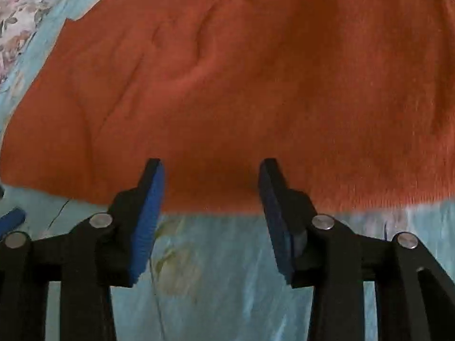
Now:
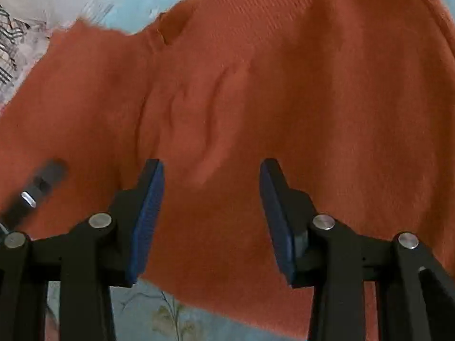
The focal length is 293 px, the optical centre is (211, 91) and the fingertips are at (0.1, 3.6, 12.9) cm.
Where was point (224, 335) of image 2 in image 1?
[226, 250]
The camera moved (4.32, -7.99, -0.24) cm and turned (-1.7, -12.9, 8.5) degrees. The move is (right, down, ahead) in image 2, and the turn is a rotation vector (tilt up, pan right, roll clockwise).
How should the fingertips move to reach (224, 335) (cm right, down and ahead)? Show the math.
Same point in image 1: (226, 250)
Lens distortion: too large to triangulate
Estimated depth: about 13.9 cm
Right of the camera: about 0.8 cm
Down from the camera: about 15.7 cm
From the fingertips = (right, down, depth) - fingertips = (0.8, 15.7, 13.9) - (0.1, 3.6, 12.9) = (0.7, 12.1, 1.0) cm
Would closing now pinch that exact spot? no
